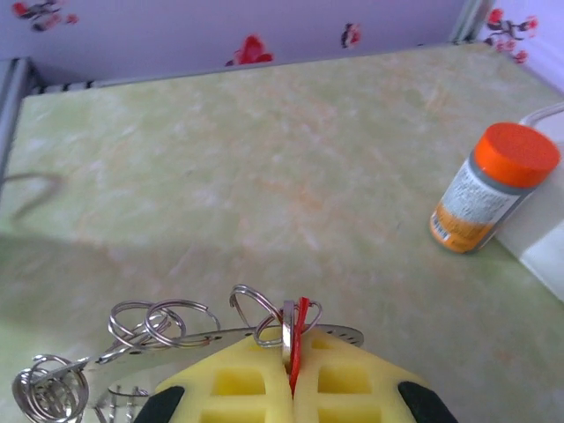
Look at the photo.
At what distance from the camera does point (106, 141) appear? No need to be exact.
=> Roughly 38 centimeters
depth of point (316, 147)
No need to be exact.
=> Roughly 39 centimeters
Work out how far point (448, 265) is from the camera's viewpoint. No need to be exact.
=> Roughly 30 centimeters
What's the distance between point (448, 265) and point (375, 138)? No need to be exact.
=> Roughly 17 centimeters
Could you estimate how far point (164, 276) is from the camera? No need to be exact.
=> Roughly 28 centimeters
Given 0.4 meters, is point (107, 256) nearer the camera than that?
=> Yes
